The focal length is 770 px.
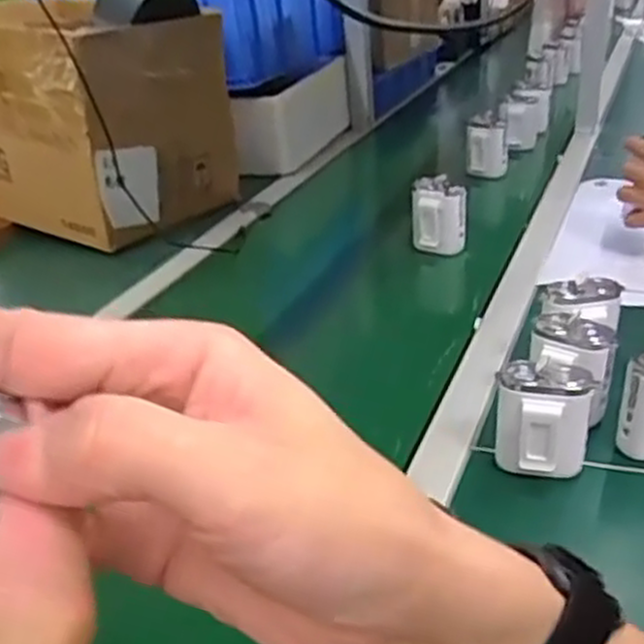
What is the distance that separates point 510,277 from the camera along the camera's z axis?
1214 mm

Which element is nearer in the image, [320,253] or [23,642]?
[23,642]

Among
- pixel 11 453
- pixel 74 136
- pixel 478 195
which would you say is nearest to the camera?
pixel 11 453

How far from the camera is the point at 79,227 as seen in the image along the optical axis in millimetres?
1153

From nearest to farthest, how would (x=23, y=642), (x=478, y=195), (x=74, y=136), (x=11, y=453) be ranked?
(x=23, y=642)
(x=11, y=453)
(x=74, y=136)
(x=478, y=195)

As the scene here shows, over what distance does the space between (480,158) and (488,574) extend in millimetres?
1191

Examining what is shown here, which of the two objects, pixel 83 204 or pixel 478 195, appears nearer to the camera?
pixel 83 204

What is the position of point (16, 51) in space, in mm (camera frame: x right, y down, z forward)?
(-374, -315, 1076)

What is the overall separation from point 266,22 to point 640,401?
1.067 metres

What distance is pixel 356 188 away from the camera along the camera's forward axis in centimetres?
144.3

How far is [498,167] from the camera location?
4.341 feet

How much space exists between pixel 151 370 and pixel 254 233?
3.682 ft

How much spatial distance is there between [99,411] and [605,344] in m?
0.531

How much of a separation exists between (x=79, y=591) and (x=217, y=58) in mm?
1154

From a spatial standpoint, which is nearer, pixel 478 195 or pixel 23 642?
pixel 23 642

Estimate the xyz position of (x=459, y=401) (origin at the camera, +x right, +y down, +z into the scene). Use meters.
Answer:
(0.127, 0.076, 0.708)

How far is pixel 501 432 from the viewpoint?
58.7cm

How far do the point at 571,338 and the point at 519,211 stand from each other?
0.824 metres

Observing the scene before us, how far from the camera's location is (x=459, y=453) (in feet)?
2.057

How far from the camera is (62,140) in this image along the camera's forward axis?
3.610 feet

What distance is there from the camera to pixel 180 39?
1.136 m

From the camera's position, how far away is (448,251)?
104.5 cm

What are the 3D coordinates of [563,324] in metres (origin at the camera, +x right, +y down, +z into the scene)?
(0.198, 0.006, 0.638)
